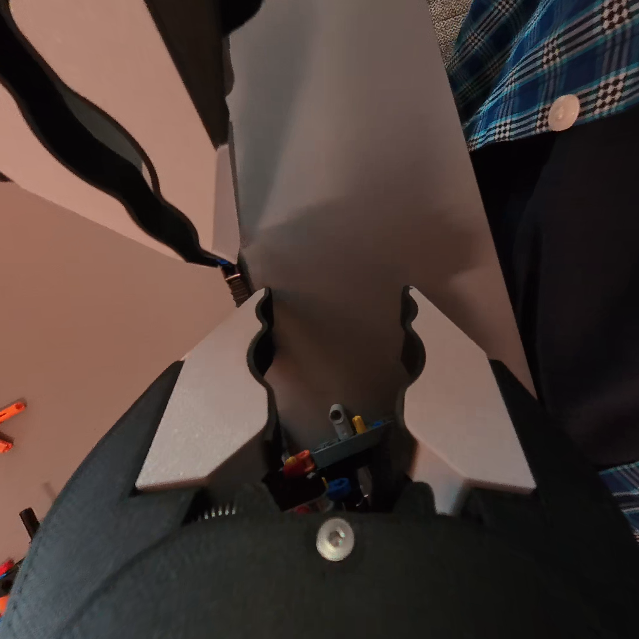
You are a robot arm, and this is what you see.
- pixel (207, 134) depth (cm): 8.0
- true distance pixel (592, 576) to pixel (285, 394) (cm): 12.9
- pixel (142, 143) depth value (cm): 8.2
- camera range to pixel (360, 205) (cm): 14.9
- pixel (285, 394) depth (from camera) (cm): 16.0
